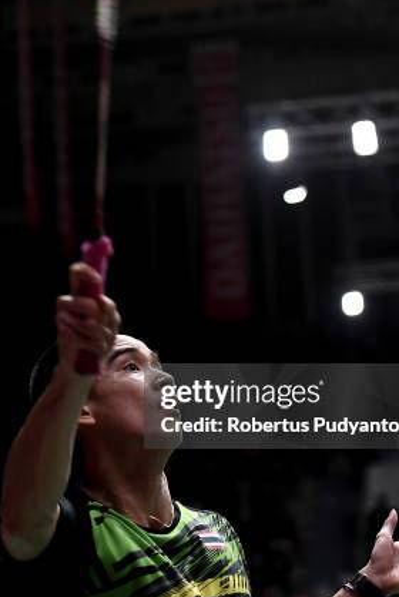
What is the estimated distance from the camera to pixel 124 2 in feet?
54.5

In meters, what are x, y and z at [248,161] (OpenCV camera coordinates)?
(0.60, -1.68, 19.35)

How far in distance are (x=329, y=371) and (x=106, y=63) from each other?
5.01ft

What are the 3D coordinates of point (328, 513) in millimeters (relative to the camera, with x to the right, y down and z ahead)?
(1508, 2515, 18477)

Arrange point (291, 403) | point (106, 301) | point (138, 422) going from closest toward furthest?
point (106, 301)
point (138, 422)
point (291, 403)

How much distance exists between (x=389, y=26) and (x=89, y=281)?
15.4 metres

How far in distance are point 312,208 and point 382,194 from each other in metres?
0.99

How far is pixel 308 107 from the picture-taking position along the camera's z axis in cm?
1438

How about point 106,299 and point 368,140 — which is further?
point 368,140

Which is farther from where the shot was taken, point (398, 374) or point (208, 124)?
point (208, 124)

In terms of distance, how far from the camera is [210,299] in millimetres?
16286

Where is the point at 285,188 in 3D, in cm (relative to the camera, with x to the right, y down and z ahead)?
(114, -145, 2076)

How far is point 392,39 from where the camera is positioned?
17.1 meters

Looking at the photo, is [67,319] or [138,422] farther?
[138,422]

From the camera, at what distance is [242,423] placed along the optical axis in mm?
3497

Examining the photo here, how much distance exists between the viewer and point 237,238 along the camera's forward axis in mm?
16222

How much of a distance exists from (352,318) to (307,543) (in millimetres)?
3528

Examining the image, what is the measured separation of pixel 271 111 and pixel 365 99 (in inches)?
33.9

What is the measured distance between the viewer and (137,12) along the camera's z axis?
17.9 m

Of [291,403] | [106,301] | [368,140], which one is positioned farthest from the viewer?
[368,140]

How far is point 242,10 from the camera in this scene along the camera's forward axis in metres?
18.7

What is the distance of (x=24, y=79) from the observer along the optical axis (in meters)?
13.5

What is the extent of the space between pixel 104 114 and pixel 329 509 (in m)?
16.5
